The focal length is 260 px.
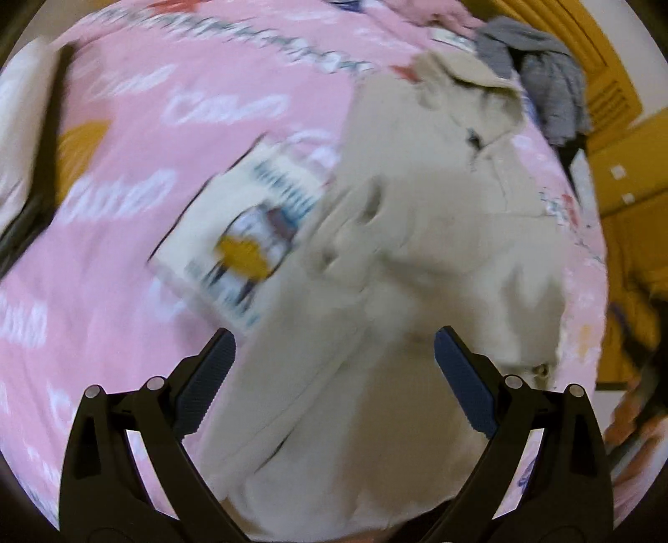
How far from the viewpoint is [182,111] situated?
214 mm

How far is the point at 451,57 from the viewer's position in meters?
0.361

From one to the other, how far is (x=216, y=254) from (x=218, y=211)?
4.1 cm

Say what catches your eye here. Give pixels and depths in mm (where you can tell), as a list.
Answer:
- beige hoodie (417, 250): 269 mm
- pink bedspread (125, 125)
- grey garment (542, 95)
- white pillow (21, 137)

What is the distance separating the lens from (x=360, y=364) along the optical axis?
8.88 inches

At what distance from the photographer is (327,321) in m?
0.226

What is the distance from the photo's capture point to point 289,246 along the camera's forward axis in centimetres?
22.9

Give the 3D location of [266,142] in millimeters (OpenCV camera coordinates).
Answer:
(-72, -125, 242)

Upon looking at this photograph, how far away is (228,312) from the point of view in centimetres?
19.9

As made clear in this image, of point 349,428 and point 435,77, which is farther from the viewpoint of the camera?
point 435,77

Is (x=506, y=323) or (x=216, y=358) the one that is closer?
(x=216, y=358)

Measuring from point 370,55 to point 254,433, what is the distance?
55.2 centimetres

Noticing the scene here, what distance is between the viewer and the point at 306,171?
25.0 cm

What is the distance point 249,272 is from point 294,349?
0.078m

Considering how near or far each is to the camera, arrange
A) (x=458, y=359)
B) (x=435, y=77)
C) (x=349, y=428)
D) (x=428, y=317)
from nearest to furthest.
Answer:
(x=458, y=359) → (x=349, y=428) → (x=428, y=317) → (x=435, y=77)

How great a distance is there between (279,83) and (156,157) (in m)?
0.178

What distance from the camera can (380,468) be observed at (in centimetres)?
20.6

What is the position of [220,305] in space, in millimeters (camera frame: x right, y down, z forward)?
(-97, 39, 198)
